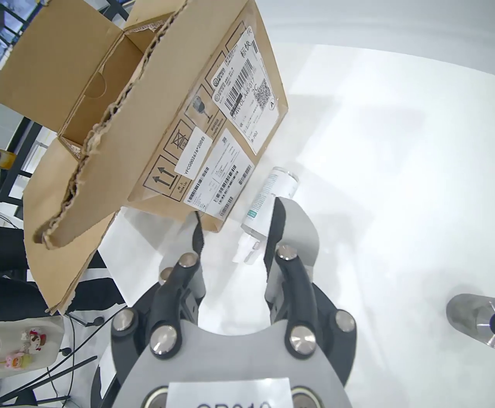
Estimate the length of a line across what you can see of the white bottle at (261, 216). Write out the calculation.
Real size ≈ 14.9 cm
Edges: (236, 262), (288, 171)
Size in the image = √((288 − 236)² + (262 − 171)²) = 105 px
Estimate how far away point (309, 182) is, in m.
0.27
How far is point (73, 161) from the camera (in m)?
0.23
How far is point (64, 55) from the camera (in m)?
0.29
